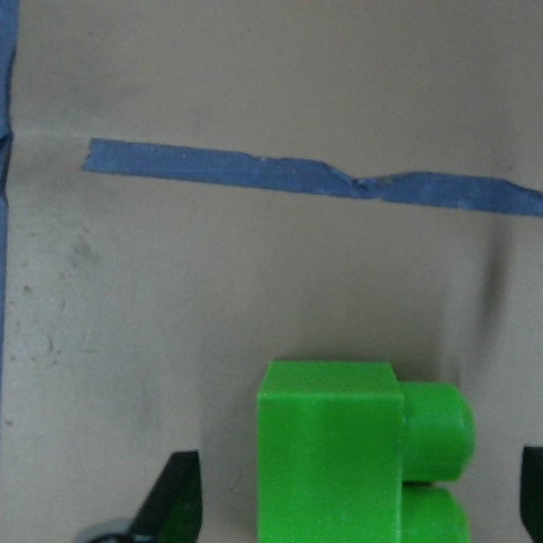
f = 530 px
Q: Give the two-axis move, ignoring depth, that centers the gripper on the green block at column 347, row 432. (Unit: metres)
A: 0.004 m to the left, 0.020 m up
